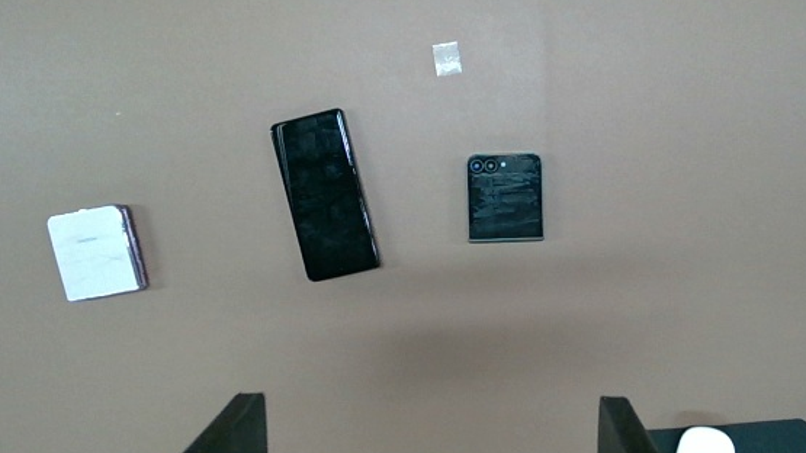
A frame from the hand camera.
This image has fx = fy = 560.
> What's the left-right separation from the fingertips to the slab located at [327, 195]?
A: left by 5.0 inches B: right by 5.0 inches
A: left by 5.0 inches
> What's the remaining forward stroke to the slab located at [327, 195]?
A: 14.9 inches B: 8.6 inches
A: 14.9 inches
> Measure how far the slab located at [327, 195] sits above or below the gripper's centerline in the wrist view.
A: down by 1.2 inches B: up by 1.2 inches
B: up by 1.2 inches
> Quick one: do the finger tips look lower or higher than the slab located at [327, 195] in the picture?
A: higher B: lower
B: lower
